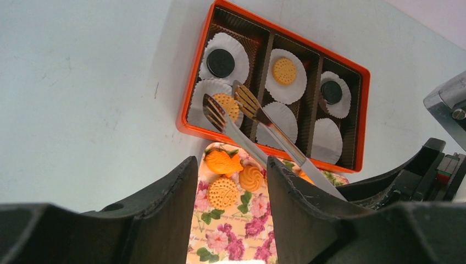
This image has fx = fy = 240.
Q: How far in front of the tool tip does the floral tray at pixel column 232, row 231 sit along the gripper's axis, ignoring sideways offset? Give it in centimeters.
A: around 3.3cm
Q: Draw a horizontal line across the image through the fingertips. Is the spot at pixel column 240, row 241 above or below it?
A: below
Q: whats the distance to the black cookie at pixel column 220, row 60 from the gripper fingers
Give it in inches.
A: around 10.4in
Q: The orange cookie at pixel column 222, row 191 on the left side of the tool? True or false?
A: true
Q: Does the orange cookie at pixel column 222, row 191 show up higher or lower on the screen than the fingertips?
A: lower
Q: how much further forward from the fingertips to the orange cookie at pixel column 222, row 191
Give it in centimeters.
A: around 7.7cm
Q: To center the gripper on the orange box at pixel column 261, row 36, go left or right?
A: right
